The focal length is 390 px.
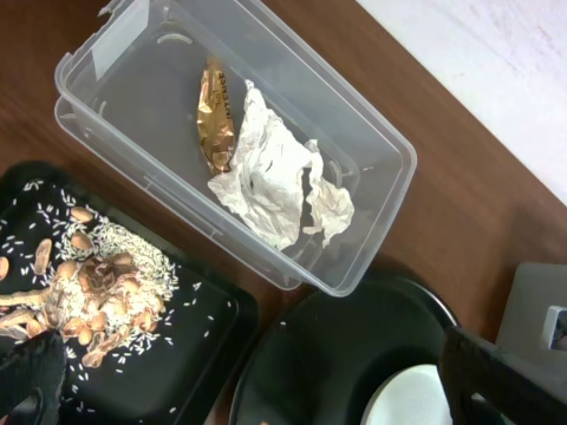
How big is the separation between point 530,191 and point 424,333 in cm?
33.2

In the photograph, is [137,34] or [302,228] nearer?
[137,34]

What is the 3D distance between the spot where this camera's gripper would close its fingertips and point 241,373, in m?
0.354

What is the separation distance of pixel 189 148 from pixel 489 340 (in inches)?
20.52

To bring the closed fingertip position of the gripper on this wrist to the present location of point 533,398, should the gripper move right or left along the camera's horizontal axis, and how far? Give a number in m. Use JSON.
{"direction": "right", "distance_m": 0.050}

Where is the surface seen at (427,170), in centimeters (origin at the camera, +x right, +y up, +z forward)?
(20.8, 6.1, 57.5)

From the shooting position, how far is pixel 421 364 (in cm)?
53.0

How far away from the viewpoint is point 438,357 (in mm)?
544

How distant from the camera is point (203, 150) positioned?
408 mm

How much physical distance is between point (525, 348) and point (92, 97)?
25.29 inches

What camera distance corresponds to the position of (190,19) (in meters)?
0.423

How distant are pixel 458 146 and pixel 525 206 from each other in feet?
0.560

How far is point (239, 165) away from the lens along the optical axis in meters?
0.404

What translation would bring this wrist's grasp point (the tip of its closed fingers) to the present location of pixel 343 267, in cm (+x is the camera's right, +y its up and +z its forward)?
(6.7, -2.1, 29.4)

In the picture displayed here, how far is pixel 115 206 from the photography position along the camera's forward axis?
1.232 ft

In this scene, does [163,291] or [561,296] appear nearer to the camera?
[163,291]

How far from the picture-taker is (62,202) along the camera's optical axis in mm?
353

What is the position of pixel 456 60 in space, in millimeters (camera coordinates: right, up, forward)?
(246, 217, 563)

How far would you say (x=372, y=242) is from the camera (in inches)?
15.26

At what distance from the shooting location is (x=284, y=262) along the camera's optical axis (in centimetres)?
35.7

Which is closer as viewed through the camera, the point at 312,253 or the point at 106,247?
the point at 106,247

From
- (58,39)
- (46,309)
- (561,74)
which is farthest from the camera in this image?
(561,74)

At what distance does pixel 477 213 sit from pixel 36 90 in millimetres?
611

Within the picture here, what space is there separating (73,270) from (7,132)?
0.145 m

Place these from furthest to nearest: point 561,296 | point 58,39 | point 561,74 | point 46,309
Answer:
point 561,296 > point 561,74 > point 58,39 > point 46,309

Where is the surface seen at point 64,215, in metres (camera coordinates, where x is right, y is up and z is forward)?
(-0.211, -0.003, 0.353)

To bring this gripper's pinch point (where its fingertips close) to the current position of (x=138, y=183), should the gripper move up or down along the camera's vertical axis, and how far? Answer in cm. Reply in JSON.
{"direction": "up", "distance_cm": 6.4}
